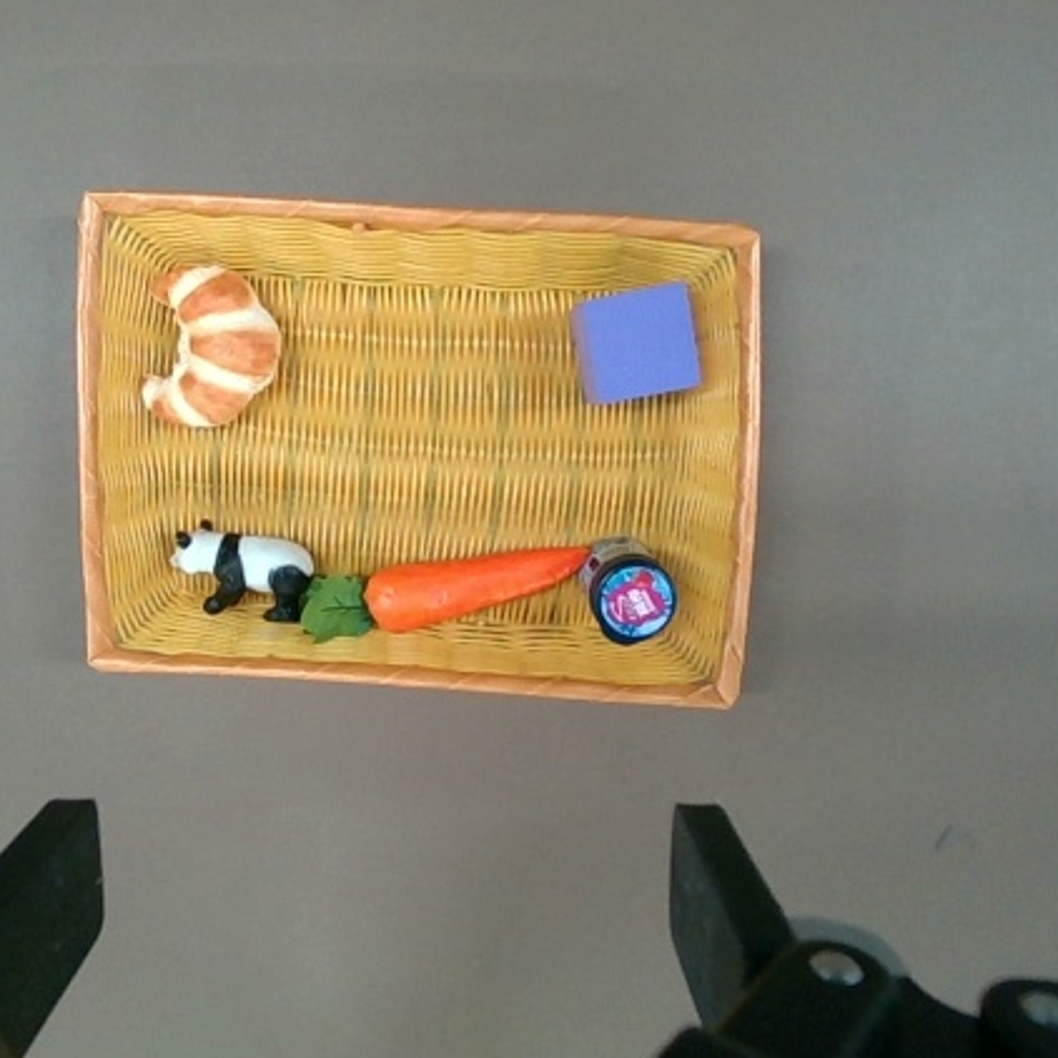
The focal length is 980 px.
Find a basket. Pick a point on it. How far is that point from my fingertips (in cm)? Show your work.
Where the fingertips would meet: pixel (385, 862), depth ≈ 16.4 cm
Basket: pixel (424, 427), depth ≈ 62.7 cm
Ahead = object depth − fingertip depth = 62.7 − 16.4 = 46.3 cm
Right of the fingertips ≈ -0.4 cm
Down from the fingertips ≈ -10.5 cm
Straight-line distance = √(ahead² + right² + down²) = √(46.3² + (-0.4)² + (-10.5)²) = 47.5 cm
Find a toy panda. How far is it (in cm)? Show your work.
Location: (251, 565)
Opposite edges: (170, 559), (305, 589)
Size in the image = √((305 − 170)² + (589 − 559)²) = 138 px
Real size ≈ 8.8 cm
Depth = focal length × real size / size in the image = 980 × 8.8 / 138 = 62.5 cm
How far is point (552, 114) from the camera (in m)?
0.611
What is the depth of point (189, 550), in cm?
61.3
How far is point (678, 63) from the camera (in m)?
0.606
